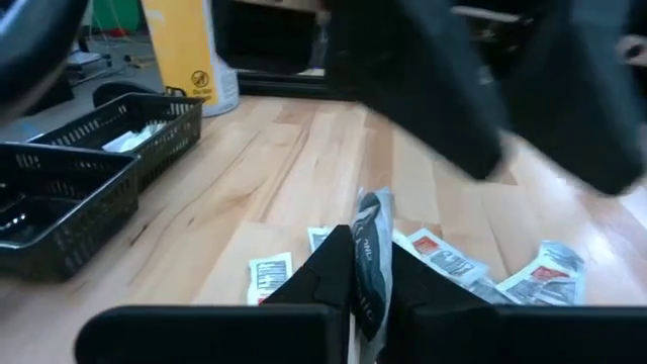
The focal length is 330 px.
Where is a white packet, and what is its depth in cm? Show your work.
Pixel: (463, 269)
Edges: (409, 237), (478, 278)
Apparent size = sqrt((478 - 409)^2 + (278 - 237)^2) = 80 px
True size: about 6.1 cm
Depth = focal length * true size / apparent size = 330 * 6.1 / 80 = 25.2 cm
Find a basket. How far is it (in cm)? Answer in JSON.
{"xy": [68, 186], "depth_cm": 31.1}
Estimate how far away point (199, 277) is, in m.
0.242
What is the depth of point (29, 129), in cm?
243.9
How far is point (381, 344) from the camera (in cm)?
7.6
